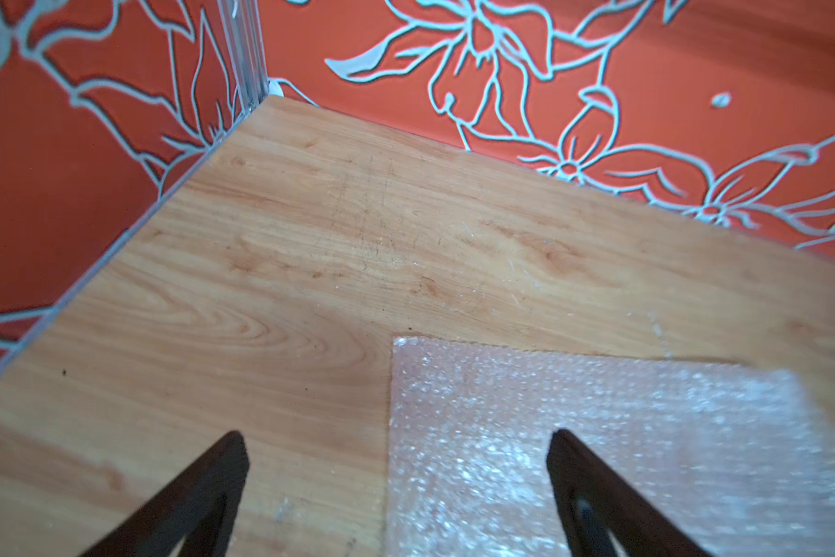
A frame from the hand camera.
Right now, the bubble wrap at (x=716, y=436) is 0.35m from the gripper tips.
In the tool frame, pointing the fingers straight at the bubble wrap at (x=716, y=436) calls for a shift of 0.28m to the right and 0.16m down.
